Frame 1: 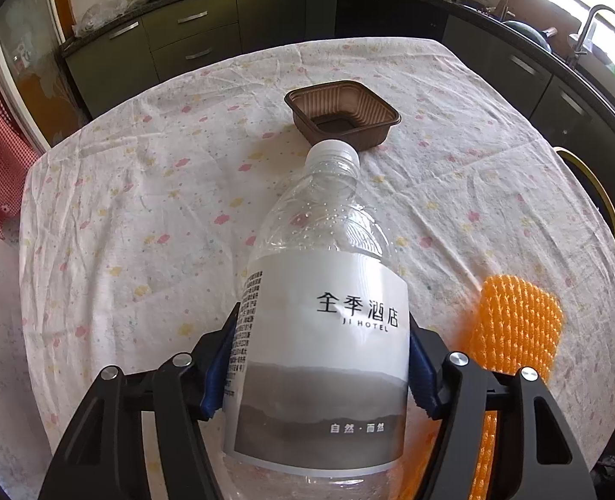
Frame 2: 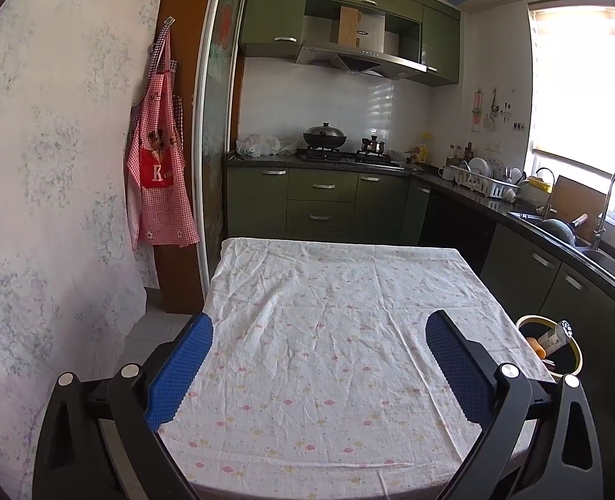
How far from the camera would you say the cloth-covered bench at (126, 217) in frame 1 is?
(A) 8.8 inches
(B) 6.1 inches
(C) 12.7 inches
(B)
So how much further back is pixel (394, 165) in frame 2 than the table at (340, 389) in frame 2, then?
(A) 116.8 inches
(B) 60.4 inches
(B)
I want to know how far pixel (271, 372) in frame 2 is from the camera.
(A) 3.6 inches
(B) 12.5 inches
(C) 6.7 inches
(B)
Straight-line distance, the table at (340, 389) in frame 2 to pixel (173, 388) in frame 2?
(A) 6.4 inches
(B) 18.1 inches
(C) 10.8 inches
(C)
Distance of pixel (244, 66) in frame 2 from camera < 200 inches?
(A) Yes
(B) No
(A)
